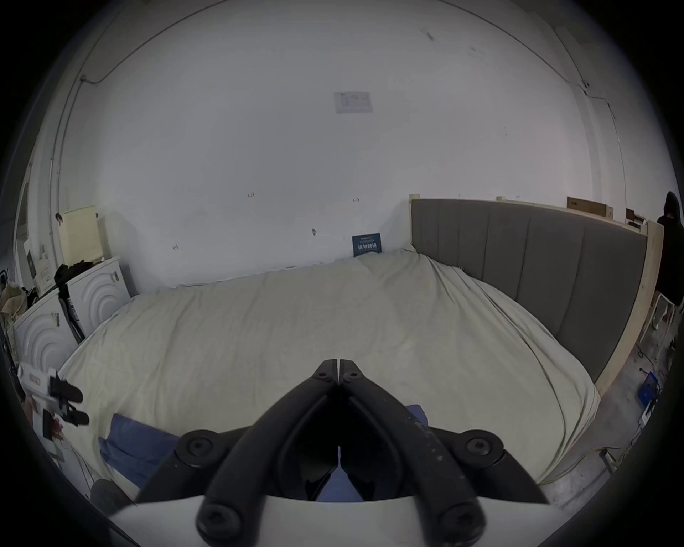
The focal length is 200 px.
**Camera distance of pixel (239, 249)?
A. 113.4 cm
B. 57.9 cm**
A.

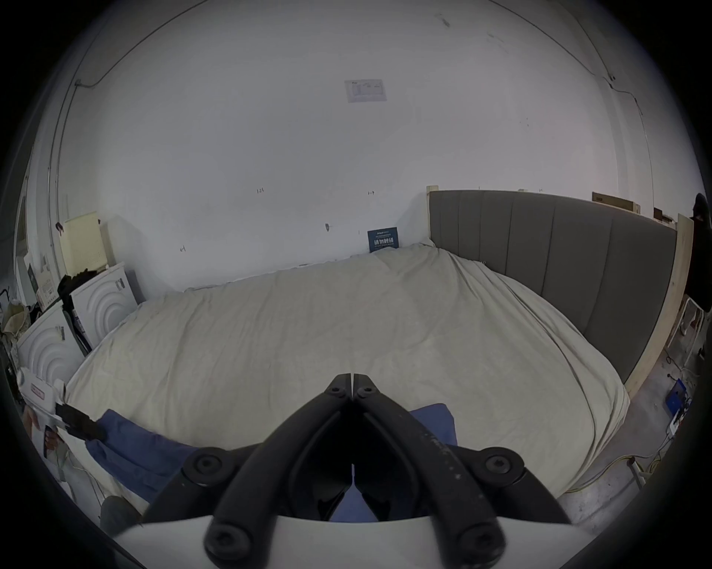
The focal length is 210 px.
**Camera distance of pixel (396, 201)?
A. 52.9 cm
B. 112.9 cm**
B.

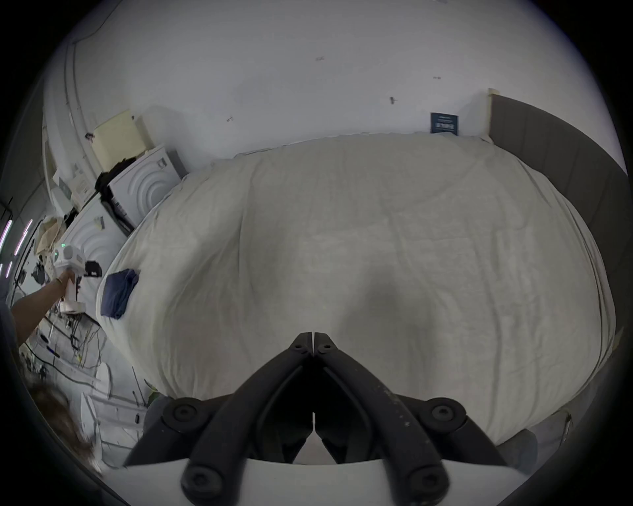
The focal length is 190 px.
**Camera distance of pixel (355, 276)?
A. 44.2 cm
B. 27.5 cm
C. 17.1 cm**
B.

